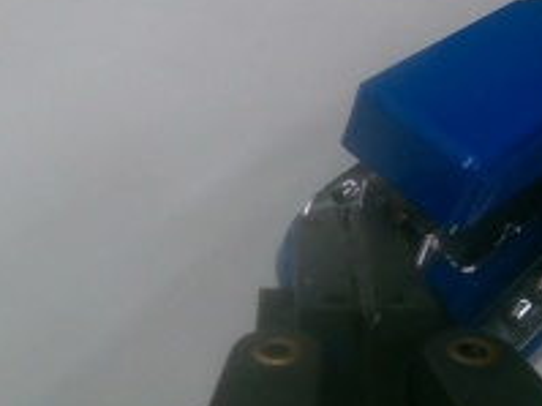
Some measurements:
Query: Give me the depth of point [382, 107]. Measure in millimetres. Just the number.
Result: 87
Query: Is point [407, 328] further away from the camera than point [192, 243]?
Result: no
Query: Tell me the distance between the camera and point [273, 254]. Measure in millimetres. Just the number.
Result: 142
Query: Quick one: point [295, 61] or point [527, 219], which is farther out from the camera?
Result: point [295, 61]
